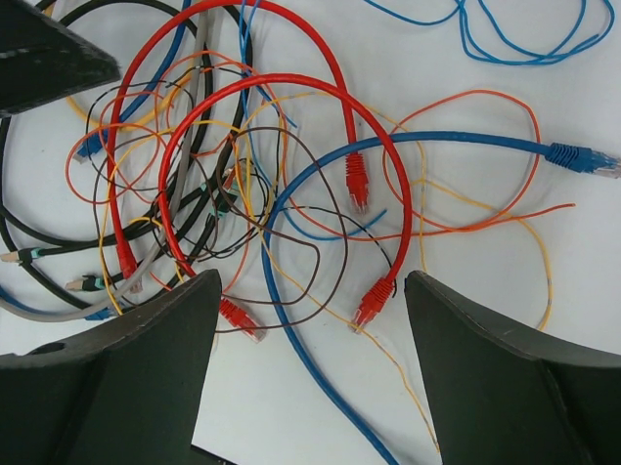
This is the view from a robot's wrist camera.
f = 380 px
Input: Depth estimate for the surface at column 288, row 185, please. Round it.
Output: 0.28 m
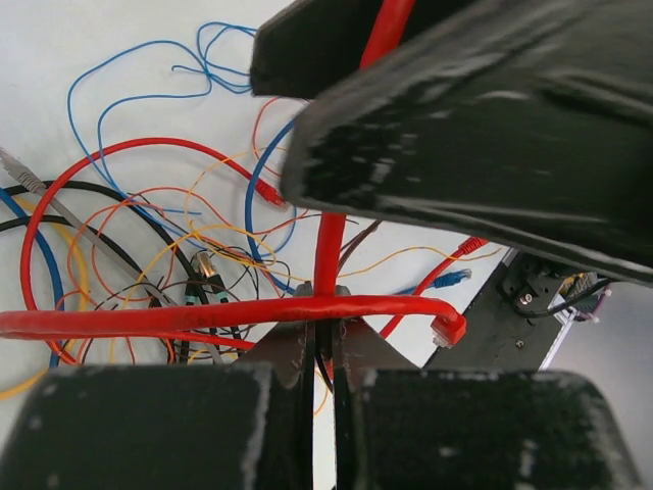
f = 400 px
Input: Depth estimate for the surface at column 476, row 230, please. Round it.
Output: 0.07 m
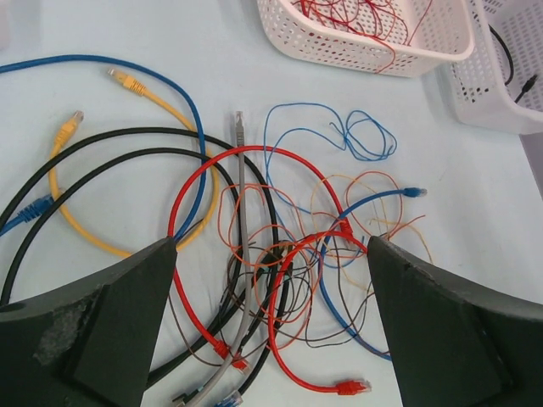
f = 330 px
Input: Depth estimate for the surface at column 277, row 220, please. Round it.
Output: 0.40 m
